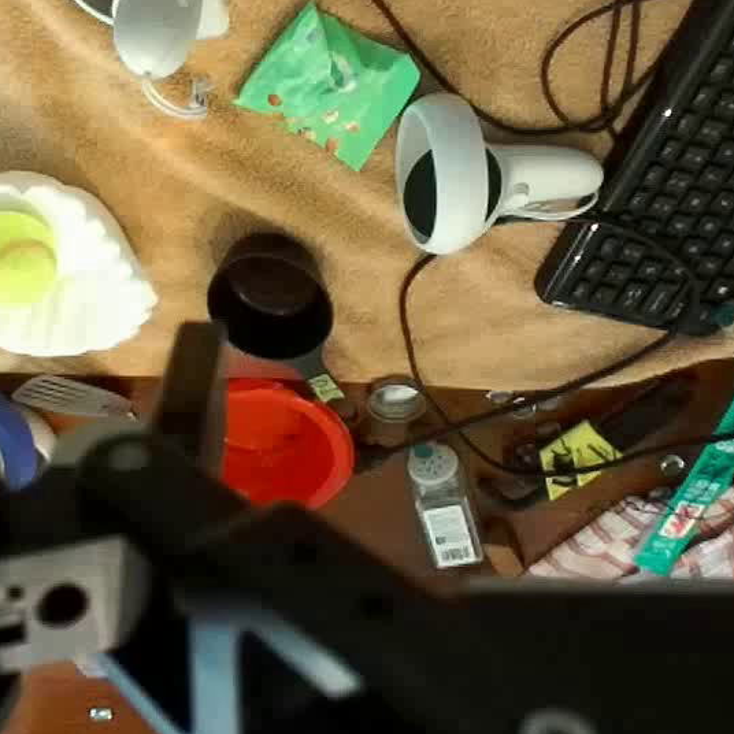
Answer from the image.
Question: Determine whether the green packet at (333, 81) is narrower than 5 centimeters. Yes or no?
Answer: no

